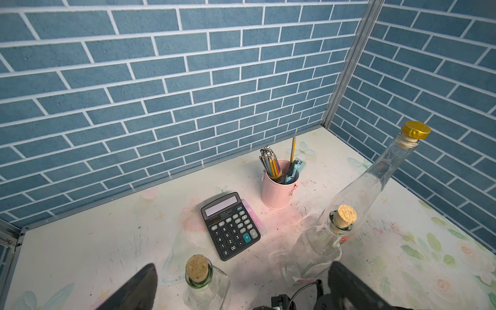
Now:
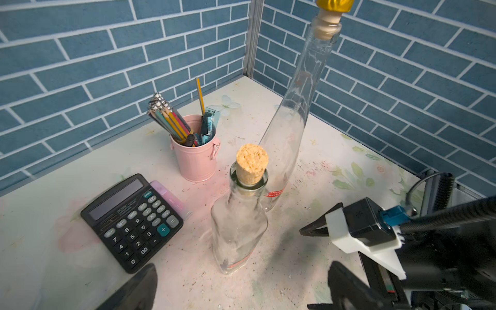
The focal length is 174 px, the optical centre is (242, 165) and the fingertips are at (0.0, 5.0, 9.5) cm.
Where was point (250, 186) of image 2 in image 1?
[341, 228]
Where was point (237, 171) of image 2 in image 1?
[335, 216]
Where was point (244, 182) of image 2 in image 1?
[338, 224]
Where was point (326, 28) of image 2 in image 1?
[406, 143]
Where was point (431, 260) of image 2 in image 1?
out of view
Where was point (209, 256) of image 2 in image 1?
[276, 270]
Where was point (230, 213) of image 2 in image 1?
[318, 239]
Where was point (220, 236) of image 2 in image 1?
[293, 259]
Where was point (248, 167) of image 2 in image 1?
[344, 217]
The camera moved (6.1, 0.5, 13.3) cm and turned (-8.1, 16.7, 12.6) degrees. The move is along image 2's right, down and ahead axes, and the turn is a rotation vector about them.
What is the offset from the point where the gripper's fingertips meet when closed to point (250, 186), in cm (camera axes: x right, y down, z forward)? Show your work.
Match in image 1: (341, 228)
Lens distortion: small
Corrected for the turn = (341, 228) rotated by (8.1, -16.7, -12.6) degrees = (287, 181)
Shift in x = 287 - 250 = 37 px
Pixels from centre = 287 - 242 = 45 px
Depth = (focal length · move right - pixels from centre · move ahead) / shift = (174 · 6.1 - 45 · 13.3) / 37 = (1061.4 - 598.5) / 37 = 462.9 / 37 = 12.5 cm
Right of the camera = (x - centre x) · depth / focal length = (250 - 242) · 12.5 / 174 = 0.6 cm
Down from the camera = (y - centre y) · depth / focal length = (186 - 165) · 12.5 / 174 = 1.5 cm
Offset = (right, down, depth) - fingertips = (0.6, 1.5, 12.5) - (0.0, 5.0, 9.5) = (0.6, -3.5, 3.0) cm
Would the fingertips close on that exact spot? no
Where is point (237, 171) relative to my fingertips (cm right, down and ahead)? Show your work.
Match in image 1: (335, 216)
Lens distortion: small
Corrected for the turn = (335, 216) rotated by (8.1, -16.7, -12.6) degrees = (281, 173)
Shift in x = 281 - 237 = 44 px
Pixels from centre = 281 - 242 = 39 px
Depth = (focal length · move right - pixels from centre · move ahead) / shift = (174 · 6.1 - 39 · 13.3) / 44 = (1061.4 - 518.7) / 44 = 542.7 / 44 = 12.3 cm
Right of the camera = (x - centre x) · depth / focal length = (237 - 242) · 12.3 / 174 = -0.4 cm
Down from the camera = (y - centre y) · depth / focal length = (171 - 165) · 12.3 / 174 = 0.4 cm
Offset = (right, down, depth) - fingertips = (-0.4, 0.4, 12.3) - (0.0, 5.0, 9.5) = (-0.4, -4.6, 2.8) cm
Would the fingertips close on that exact spot? no
